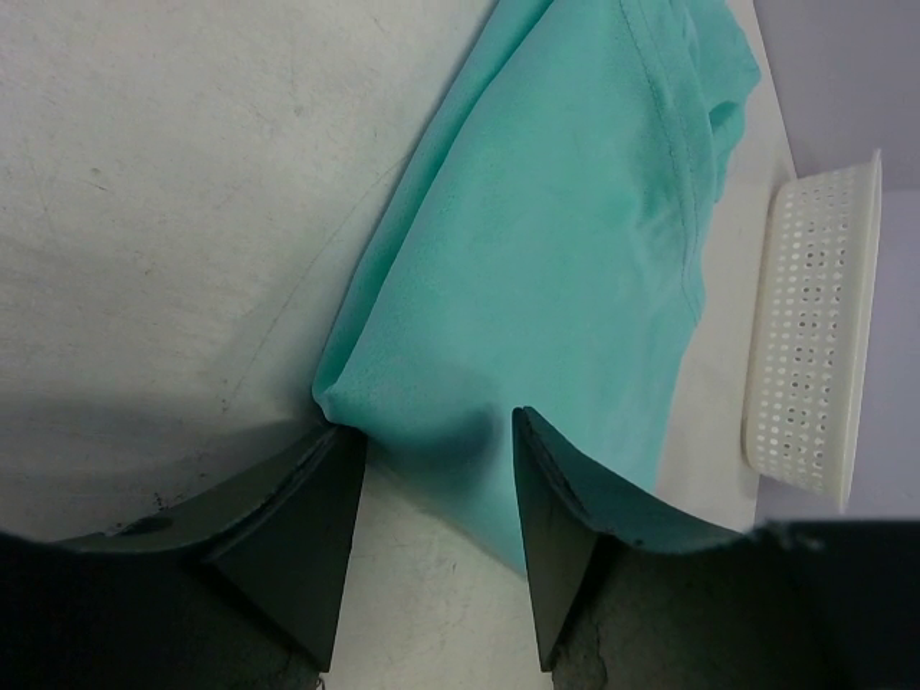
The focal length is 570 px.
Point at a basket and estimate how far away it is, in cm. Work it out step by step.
Location: (802, 401)
Opposite edges: (794, 483), (830, 172)
Apparent size = √((830 − 794)² + (483 − 172)²) = 313 px
Real size ≈ 30.1 cm
Distance = focal length × real size ÷ apparent size = 570 × 30.1 ÷ 313 = 54.8 cm
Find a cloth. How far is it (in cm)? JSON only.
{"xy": [528, 273], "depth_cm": 18.9}
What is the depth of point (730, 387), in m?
0.504
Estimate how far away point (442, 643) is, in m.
0.193
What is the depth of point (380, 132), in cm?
15.2
